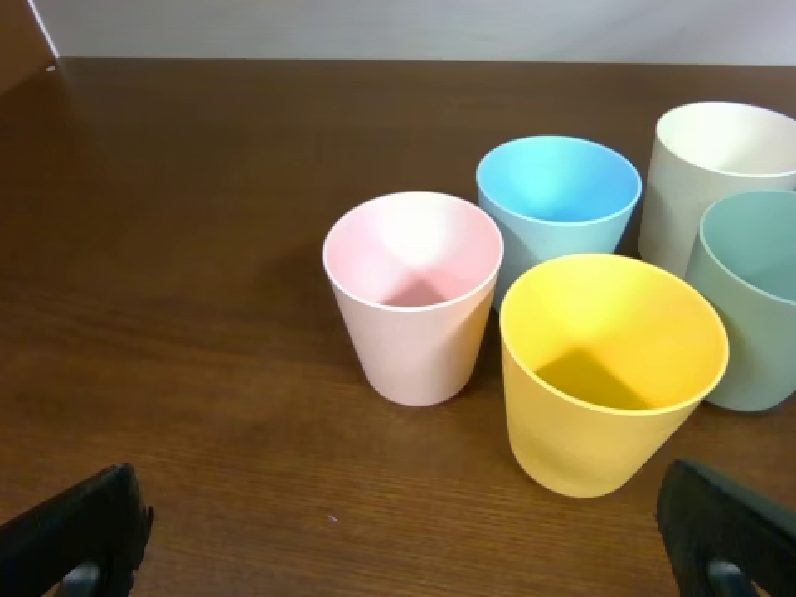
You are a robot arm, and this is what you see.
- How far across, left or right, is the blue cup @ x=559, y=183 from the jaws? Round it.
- 8 centimeters right
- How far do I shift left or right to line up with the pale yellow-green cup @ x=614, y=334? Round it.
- 9 centimeters right
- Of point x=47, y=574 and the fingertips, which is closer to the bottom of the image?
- point x=47, y=574
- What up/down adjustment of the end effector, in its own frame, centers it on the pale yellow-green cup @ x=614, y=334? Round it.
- 4 centimeters down
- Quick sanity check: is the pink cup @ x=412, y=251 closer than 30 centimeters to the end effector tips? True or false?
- true
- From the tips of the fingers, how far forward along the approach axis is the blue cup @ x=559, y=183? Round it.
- about 22 centimeters
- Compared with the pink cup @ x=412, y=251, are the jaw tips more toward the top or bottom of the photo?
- bottom
